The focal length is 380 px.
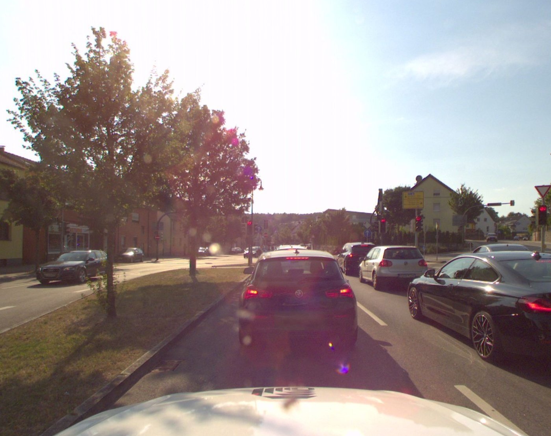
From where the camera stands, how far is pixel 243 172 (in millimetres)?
16769

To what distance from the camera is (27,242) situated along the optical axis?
3146 centimetres

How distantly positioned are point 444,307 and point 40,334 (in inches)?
301

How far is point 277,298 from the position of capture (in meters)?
5.16

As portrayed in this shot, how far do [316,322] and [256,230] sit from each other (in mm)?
27816

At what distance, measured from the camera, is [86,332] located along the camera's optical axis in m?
6.13

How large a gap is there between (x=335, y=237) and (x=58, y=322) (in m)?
62.1

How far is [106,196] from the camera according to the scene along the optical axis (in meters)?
7.13

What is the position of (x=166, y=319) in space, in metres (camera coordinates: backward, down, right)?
(-7.27, 1.93, -2.09)

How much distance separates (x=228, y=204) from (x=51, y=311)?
924cm

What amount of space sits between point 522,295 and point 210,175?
13.3 metres

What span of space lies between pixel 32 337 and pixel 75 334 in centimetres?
64

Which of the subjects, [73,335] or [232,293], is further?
[232,293]

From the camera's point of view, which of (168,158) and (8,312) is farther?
(8,312)

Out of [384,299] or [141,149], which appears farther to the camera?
[384,299]

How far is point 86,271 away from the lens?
54.5 ft

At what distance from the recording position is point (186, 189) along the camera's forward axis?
16.9 metres

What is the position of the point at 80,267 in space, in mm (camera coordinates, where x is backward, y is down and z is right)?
(-16315, 2107, -8343)

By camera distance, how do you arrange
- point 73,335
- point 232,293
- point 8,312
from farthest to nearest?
point 232,293, point 8,312, point 73,335

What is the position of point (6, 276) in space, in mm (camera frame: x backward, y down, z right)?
(-20742, 3172, -14595)

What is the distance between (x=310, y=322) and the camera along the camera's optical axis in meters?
5.06

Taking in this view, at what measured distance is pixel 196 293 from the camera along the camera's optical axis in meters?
11.2

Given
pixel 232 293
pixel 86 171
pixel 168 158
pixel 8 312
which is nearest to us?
pixel 86 171
